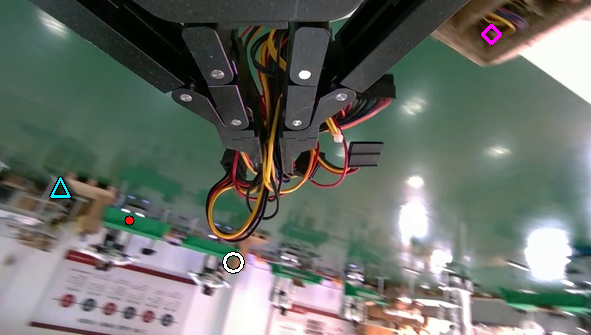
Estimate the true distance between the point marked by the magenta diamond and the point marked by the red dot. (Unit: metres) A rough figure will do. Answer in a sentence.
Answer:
The direct distance between the point marked by the magenta diamond and the point marked by the red dot works out to 5.9m.
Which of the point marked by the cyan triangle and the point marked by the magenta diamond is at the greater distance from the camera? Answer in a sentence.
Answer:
Checking the point marked by the cyan triangle against the point marked by the magenta diamond, the farther from the camera turns out to be the point marked by the cyan triangle.
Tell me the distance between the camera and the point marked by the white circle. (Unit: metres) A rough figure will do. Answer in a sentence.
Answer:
From the lens, the point marked by the white circle is about 6.2m away.
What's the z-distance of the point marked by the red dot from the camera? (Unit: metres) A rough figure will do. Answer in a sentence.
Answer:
The camera's distance to the point marked by the red dot comes out to 5.3m.
